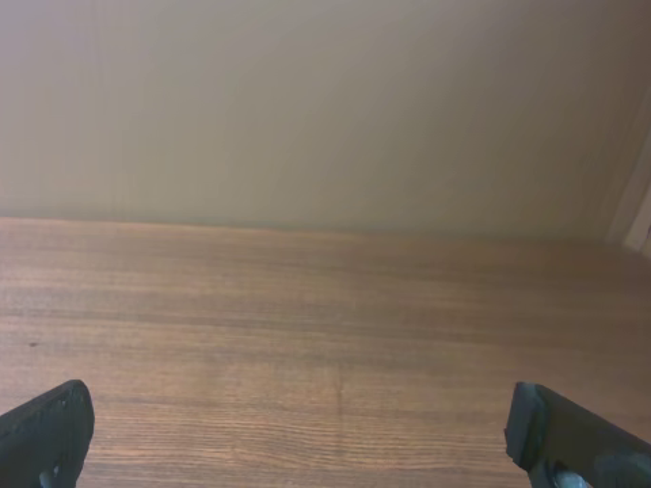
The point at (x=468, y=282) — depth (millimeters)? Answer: About 534 mm.
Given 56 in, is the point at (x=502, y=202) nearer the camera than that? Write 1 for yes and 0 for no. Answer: 1
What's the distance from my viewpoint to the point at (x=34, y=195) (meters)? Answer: About 0.592 m.
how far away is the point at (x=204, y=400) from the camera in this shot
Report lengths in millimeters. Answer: About 331 mm.
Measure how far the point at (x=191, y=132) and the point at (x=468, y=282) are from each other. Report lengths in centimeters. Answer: About 40.0 cm.
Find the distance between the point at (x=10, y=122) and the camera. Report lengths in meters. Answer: About 0.548 m.
